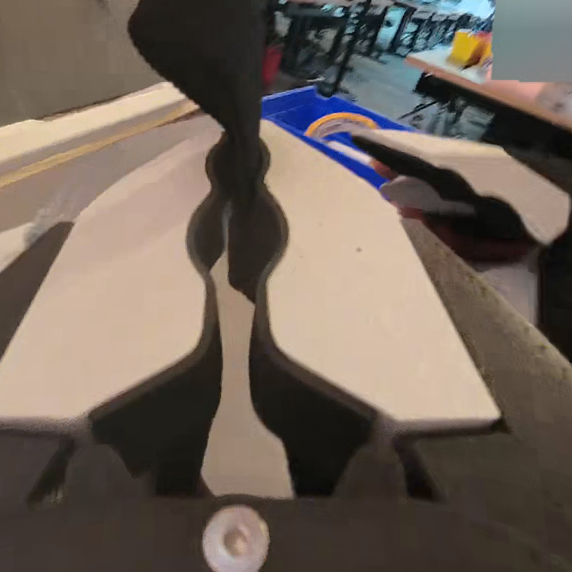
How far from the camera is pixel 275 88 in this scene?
3811mm

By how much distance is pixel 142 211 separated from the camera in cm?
9.3

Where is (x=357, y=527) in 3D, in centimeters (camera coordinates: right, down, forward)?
(0.6, 2.1, 5.7)

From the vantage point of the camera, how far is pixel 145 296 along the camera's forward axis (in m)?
0.08

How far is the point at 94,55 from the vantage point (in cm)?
26.6

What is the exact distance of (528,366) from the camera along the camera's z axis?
7.6cm

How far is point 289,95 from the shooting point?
0.67m

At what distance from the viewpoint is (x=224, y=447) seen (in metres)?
0.35

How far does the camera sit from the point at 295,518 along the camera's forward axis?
0.06 m

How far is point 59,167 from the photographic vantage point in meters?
0.53
